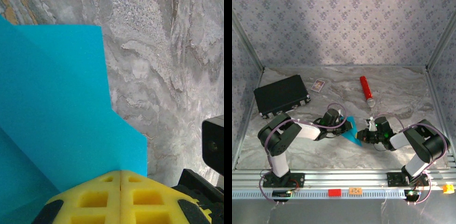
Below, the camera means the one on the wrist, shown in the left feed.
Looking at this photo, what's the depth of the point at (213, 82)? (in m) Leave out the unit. 0.332
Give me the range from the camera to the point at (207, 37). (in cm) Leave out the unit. 27.2
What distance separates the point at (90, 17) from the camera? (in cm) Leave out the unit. 9.7
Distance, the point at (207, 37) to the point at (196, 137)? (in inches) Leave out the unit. 6.0
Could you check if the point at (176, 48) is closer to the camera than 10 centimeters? Nope.
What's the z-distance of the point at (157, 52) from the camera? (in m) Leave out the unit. 0.156
